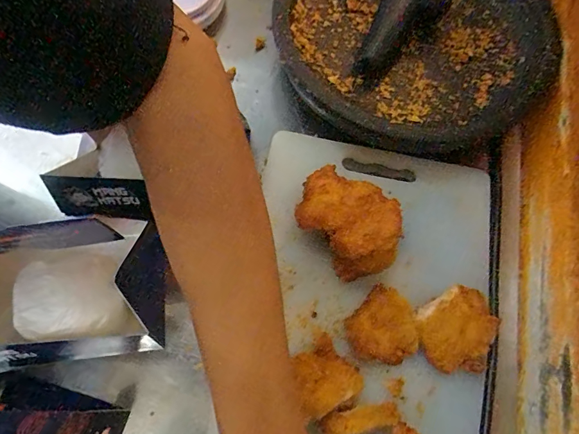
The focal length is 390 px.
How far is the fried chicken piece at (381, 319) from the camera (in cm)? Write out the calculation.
Edges: (381, 283), (381, 362)
Actual size ≈ 6.9 cm
Size in pixels = 362 − 283 = 79 px
Depth = focal length × actual size ÷ size in pixels = 390 × 6.9 ÷ 79 = 34.1 cm
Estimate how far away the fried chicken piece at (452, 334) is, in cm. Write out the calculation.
Edges: (455, 285), (455, 371)
Actual size ≈ 7.5 cm
Size in pixels = 371 − 285 = 86 px
Depth = focal length × actual size ÷ size in pixels = 390 × 7.5 ÷ 86 = 34.0 cm
